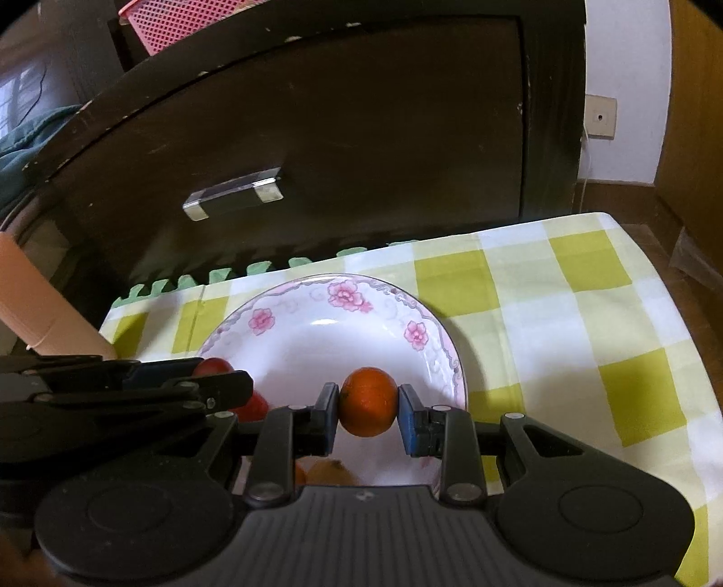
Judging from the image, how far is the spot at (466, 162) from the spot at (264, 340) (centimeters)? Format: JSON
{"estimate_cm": 19.6}

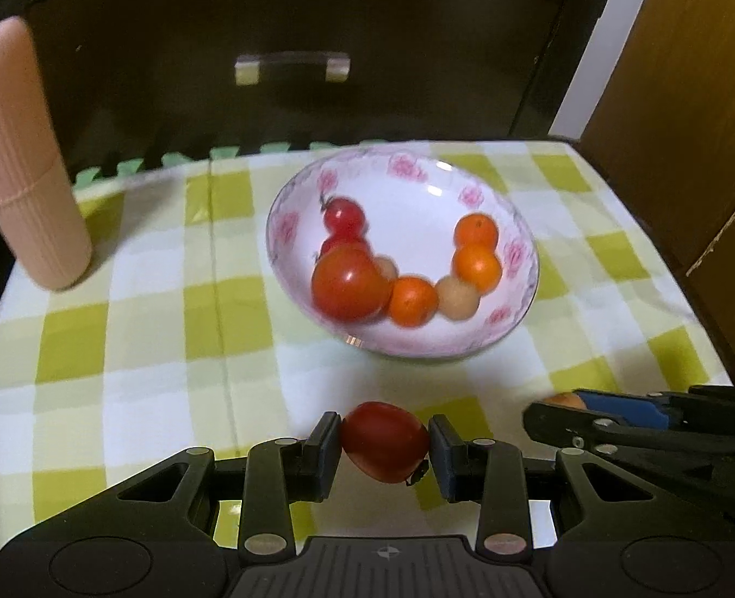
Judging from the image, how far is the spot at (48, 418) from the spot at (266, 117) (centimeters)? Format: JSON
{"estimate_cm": 29.0}

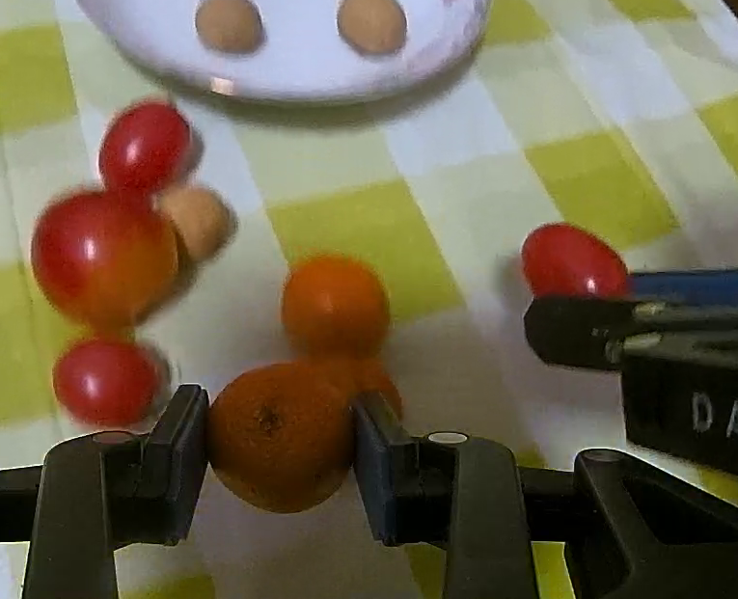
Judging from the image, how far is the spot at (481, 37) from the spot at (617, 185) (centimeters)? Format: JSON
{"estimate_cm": 9.4}

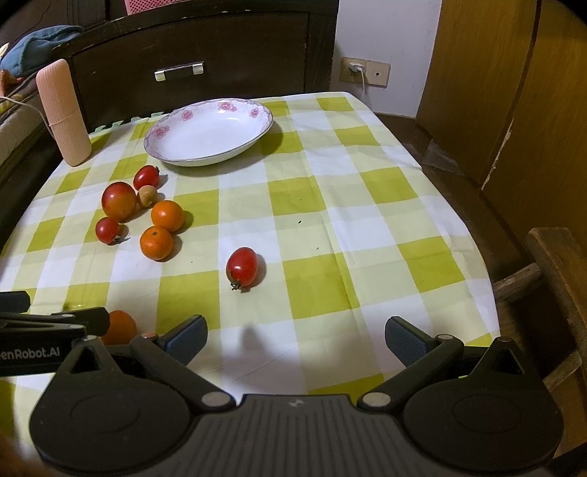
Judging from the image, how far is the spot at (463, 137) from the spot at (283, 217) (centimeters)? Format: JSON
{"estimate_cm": 69.9}

